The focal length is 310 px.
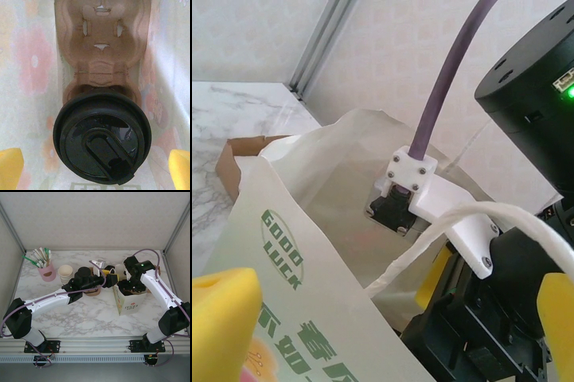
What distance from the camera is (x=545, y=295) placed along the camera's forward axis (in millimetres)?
89

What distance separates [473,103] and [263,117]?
38.5cm

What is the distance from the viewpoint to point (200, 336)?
71mm

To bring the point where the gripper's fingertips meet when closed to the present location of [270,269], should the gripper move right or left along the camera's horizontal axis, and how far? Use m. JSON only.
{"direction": "left", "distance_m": 0.055}

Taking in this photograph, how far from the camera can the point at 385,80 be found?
647 millimetres

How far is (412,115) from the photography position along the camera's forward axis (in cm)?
63.5

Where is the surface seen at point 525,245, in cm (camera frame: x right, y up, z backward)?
(7.0, -2.7, -14.9)

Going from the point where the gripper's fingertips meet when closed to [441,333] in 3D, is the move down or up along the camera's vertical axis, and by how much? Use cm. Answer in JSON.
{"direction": "down", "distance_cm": 3.4}

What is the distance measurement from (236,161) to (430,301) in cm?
36.8

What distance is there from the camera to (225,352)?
81mm

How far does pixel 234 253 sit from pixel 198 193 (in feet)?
0.989

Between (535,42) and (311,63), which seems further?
(311,63)

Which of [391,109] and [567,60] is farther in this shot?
[391,109]

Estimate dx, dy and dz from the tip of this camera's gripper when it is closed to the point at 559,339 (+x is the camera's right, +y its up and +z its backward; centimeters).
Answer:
(4.3, -1.1, 1.3)

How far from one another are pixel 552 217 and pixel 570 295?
0.080m

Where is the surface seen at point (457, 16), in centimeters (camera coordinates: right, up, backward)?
(13.2, 30.9, -54.1)

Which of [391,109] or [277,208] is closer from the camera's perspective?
[277,208]

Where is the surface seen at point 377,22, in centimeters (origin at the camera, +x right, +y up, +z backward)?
(-1.2, 33.8, -62.2)

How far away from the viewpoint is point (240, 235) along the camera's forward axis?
0.480ft

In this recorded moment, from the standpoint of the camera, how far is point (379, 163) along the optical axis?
0.229 meters

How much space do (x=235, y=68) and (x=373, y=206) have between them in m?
0.568

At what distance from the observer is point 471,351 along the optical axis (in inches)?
5.44

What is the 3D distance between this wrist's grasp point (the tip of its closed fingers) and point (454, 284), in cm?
6.8

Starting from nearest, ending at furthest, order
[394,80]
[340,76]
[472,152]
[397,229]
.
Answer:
[397,229] < [472,152] < [394,80] < [340,76]

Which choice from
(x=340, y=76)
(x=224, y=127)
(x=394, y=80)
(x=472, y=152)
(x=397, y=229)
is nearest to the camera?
(x=397, y=229)

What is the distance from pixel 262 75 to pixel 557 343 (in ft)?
2.347

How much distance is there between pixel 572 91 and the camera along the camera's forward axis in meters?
0.096
